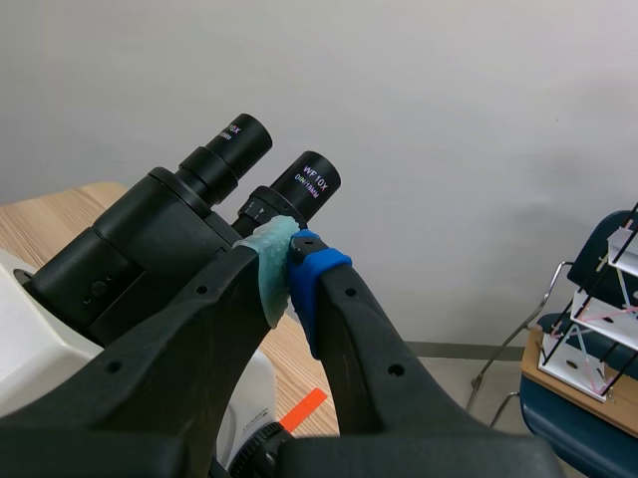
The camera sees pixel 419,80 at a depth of 0.99 m.
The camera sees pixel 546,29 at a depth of 0.90 m.
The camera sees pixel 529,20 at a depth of 0.89 m.
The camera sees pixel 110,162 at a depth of 1.23 m.
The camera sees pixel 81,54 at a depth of 1.06 m.
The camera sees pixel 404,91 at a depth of 1.01 m.
